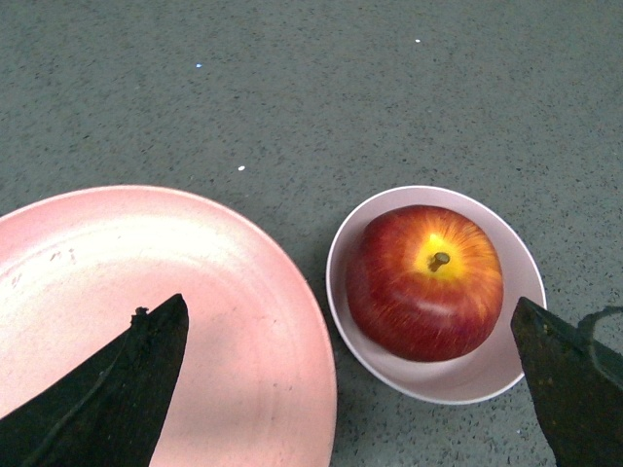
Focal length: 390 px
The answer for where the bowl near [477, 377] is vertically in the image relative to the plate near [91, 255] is down.
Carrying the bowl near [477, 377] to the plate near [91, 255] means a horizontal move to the left in the frame.
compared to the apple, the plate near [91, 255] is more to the left in this shot.
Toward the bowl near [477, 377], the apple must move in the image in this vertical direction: down.
